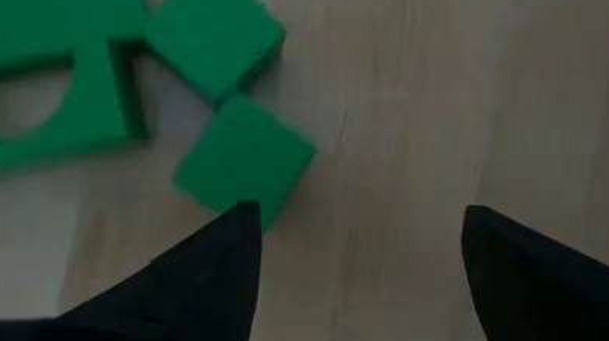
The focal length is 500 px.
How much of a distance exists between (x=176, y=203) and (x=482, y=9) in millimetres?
125

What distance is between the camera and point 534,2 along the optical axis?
6.86 inches

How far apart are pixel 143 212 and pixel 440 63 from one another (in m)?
0.111

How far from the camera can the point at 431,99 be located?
17.1 cm

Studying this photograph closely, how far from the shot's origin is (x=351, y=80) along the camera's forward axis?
16.7 cm

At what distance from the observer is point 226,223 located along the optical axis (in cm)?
9.3

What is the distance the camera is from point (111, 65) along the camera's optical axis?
132mm

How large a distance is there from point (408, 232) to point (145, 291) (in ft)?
0.386

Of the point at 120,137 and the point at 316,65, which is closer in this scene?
the point at 120,137

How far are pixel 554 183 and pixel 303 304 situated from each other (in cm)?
9.8

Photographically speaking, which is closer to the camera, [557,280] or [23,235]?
[557,280]

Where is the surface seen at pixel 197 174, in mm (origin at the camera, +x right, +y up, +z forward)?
(-29, -1, 135)

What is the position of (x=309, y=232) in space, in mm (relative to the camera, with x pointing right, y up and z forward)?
(2, -20, 167)

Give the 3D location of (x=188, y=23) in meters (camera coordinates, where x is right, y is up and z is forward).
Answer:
(-0.032, 0.040, 0.134)

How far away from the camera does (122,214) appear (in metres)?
0.159

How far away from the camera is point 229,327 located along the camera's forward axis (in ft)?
0.275

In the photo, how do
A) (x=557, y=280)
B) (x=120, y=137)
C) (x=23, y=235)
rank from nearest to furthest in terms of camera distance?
(x=557, y=280) → (x=120, y=137) → (x=23, y=235)

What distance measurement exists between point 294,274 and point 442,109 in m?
0.075

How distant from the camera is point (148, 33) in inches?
5.22

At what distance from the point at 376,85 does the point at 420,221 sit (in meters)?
0.049

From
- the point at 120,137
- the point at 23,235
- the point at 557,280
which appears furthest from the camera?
the point at 23,235

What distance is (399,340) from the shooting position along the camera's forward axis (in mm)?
171
